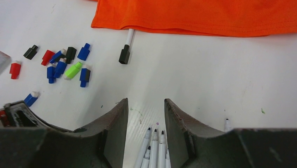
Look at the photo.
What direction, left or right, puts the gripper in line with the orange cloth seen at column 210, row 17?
right

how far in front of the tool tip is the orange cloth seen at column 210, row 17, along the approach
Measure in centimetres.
14.7 cm

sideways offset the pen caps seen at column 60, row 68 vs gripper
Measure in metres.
left: 0.168 m

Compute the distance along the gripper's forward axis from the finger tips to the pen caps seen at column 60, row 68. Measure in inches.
5.0 in

